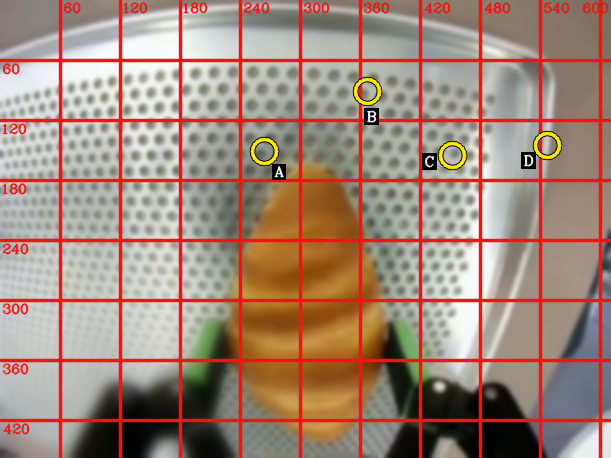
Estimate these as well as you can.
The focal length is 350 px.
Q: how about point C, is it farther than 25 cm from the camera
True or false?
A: False
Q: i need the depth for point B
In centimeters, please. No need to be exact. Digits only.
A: 13
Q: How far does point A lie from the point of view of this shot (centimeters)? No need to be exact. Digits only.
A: 14
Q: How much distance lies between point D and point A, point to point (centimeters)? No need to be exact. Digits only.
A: 13
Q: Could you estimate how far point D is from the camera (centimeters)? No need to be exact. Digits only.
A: 13
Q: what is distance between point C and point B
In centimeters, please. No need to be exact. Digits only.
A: 5
